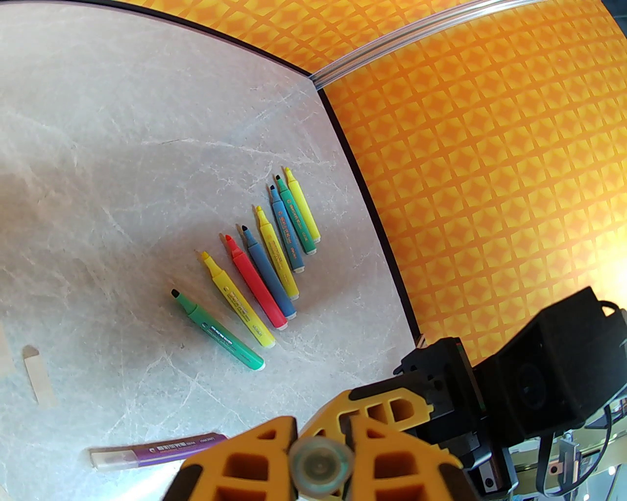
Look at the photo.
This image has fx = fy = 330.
Prompt: Next, the distance between the surface at <540, 153> and the surface at <460, 323>. Round it.
Response: Approx. 0.46 metres.

Prompt: Please report the distance between the lens and the surface at <513, 246>. Round it.
Response: Approx. 0.66 metres.

Prompt: What's the distance between the surface at <270, 349> and the surface at <164, 443>? Round it.
Response: Approx. 0.17 metres.

